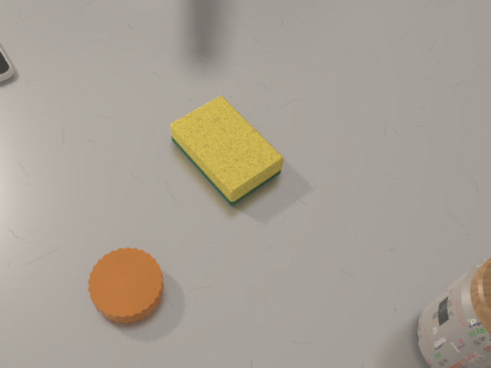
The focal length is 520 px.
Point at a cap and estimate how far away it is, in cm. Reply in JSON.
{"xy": [126, 285], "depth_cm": 40.2}
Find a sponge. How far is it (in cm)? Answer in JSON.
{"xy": [226, 149], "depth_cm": 46.6}
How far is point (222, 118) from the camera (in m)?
0.484
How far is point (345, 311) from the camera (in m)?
0.421
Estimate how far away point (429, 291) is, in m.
0.435
